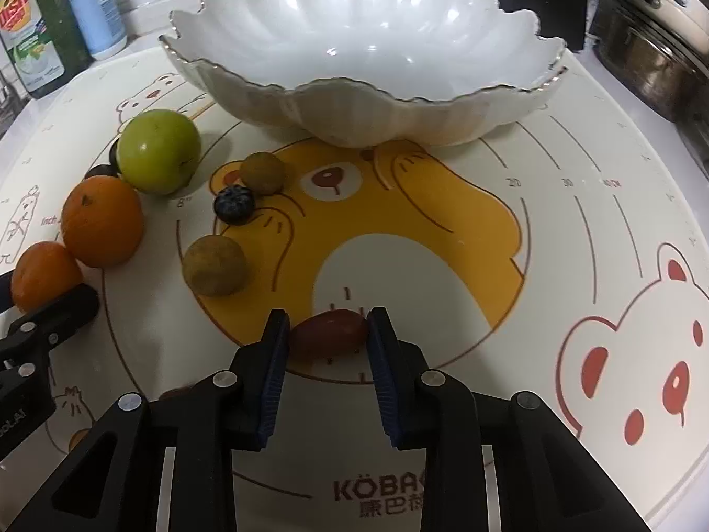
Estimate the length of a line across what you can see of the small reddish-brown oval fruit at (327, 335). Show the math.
Actual span ≈ 1.8 cm
Edges: (319, 313), (335, 358)
Span in the image = √((335 - 319)² + (358 - 313)²) = 48 px
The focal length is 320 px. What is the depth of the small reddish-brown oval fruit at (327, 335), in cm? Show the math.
Distance from the camera = focal length × actual span / span in the image = 320 × 1.8 / 48 = 12.0 cm
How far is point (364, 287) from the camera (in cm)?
13.9
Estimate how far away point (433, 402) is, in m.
0.067
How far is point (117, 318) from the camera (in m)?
0.131
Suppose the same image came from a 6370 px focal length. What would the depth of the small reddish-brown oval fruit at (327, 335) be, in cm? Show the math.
Distance from the camera = focal length × actual span / span in the image = 6370 × 1.8 / 48 = 238.9 cm
